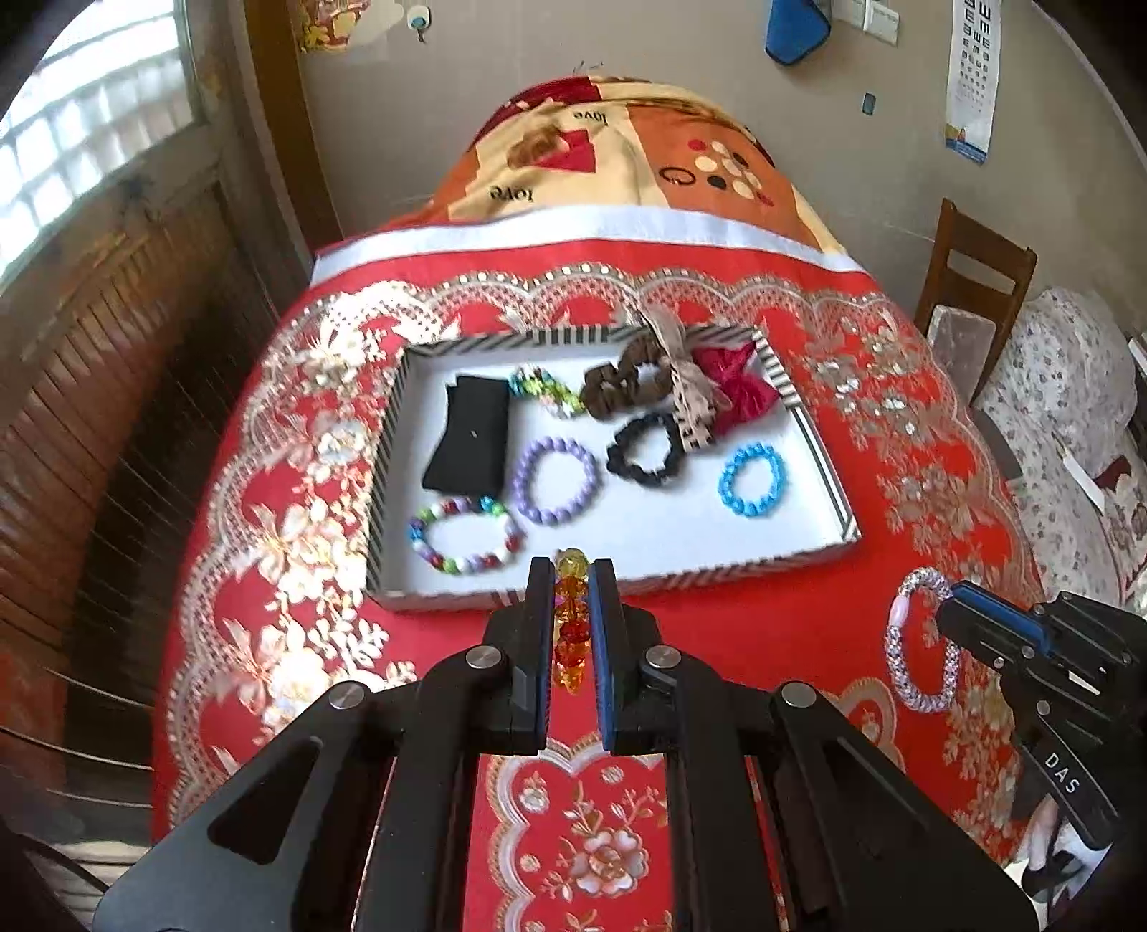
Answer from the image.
- Is the red bow @ <739, 391> the wrong answer to 'which is more to the left in this image, the red bow @ <739, 391> or the black pouch @ <470, 434>?'
= yes
- After a quarter turn clockwise, is the black pouch @ <470, 434> above or below the black scrunchie @ <646, 450>?
= above
